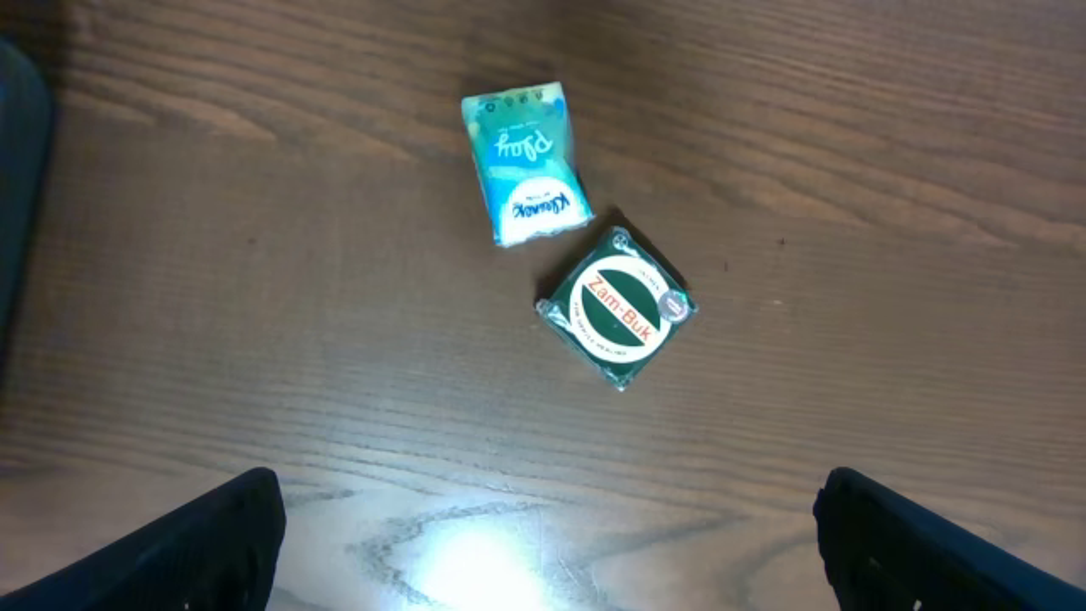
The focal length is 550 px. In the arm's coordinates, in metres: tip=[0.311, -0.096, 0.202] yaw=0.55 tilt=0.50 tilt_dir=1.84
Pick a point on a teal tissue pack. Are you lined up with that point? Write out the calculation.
Teal tissue pack: at (518, 126)
Spot straight below the gripper: (489, 375)
Offset right in the image: about 0.012 m
Offset up in the image: about 0.126 m
Image right, in the arm's axes = (cos(yaw), sin(yaw)) = (cos(0.55), sin(0.55)) = (0.853, 0.523)
Image up, in the arm's axes = (-sin(yaw), cos(yaw)) = (-0.523, 0.853)
Move = offset right * image right + offset up * image up = 0.012 * (0.853, 0.523) + 0.126 * (-0.523, 0.853) = (-0.056, 0.114) m
New position = tip + move = (0.311, -0.096) + (-0.056, 0.114) = (0.255, 0.018) m
Distance to move = sqrt((-0.056)^2 + 0.114^2) = 0.127 m
Lined up (within 0.02 m)? 0.127 >= 0.02, so no
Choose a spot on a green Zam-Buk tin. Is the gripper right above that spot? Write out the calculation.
Green Zam-Buk tin: at (620, 306)
Spot straight below the gripper: (489, 375)
Offset right in the image: about 0.067 m
Offset up in the image: about 0.039 m
Image right, in the arm's axes = (cos(yaw), sin(yaw)) = (cos(0.55), sin(0.55)) = (0.853, 0.523)
Image up, in the arm's axes = (-sin(yaw), cos(yaw)) = (-0.523, 0.853)
Move = offset right * image right + offset up * image up = 0.067 * (0.853, 0.523) + 0.039 * (-0.523, 0.853) = (0.037, 0.068) m
New position = tip + move = (0.311, -0.096) + (0.037, 0.068) = (0.348, -0.028) m
Distance to move = sqrt(0.037^2 + 0.068^2) = 0.077 m
Lined up (within 0.02 m)? 0.077 >= 0.02, so no
